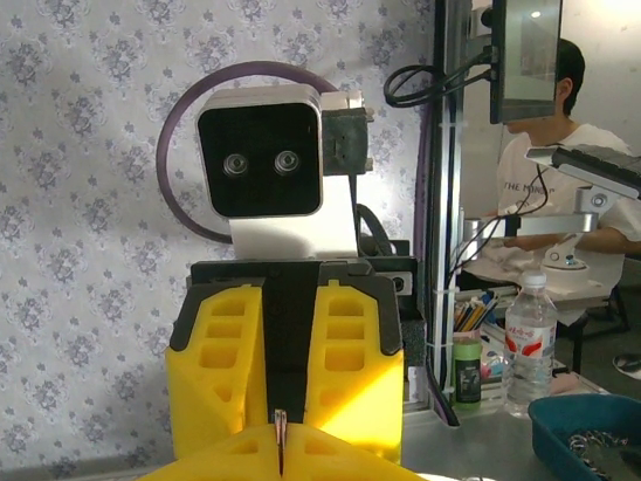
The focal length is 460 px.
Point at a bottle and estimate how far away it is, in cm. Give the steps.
Position in the image: (532, 315)
Endpoints: (522, 417), (535, 271)
Size in pixels = sqrt((535 - 522)^2 + (417 - 271)^2) = 147 px
Physical size: about 22.8 cm
Depth = focal length * physical size / size in pixels = 460 * 22.8 / 147 = 71.3 cm
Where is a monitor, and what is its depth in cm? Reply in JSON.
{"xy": [525, 23], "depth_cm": 51.6}
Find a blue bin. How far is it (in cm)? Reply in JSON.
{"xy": [562, 416], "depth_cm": 63.0}
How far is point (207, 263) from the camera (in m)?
0.178
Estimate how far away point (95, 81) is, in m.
0.582
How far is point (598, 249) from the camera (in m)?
1.106
